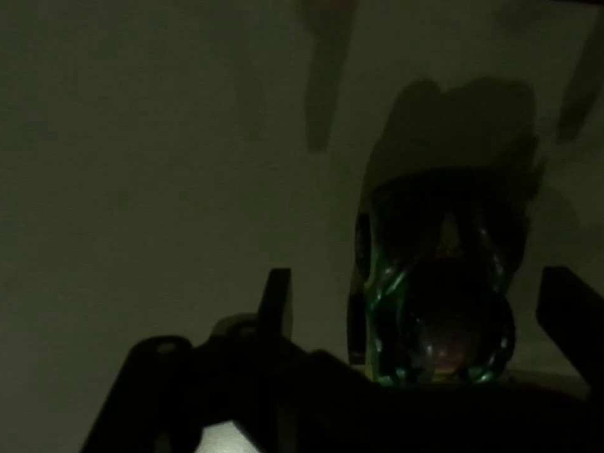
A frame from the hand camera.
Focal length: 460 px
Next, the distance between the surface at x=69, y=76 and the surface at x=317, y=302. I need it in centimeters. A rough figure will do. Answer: 12 cm
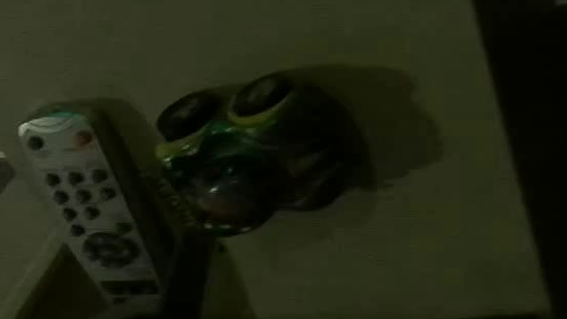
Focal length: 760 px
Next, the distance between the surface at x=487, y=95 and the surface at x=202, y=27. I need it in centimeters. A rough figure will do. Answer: 12 cm
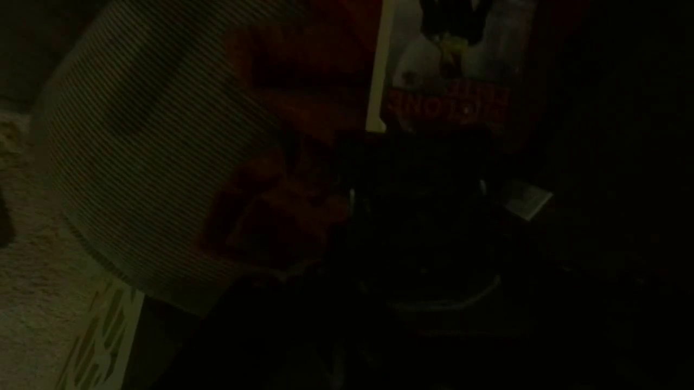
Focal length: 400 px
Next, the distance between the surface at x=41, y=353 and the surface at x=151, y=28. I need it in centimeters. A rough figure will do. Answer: 109 cm
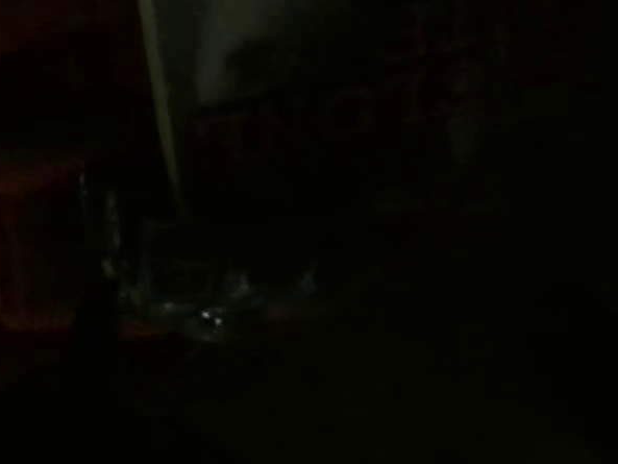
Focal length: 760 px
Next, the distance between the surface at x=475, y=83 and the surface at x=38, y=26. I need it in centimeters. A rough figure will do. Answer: 10 cm
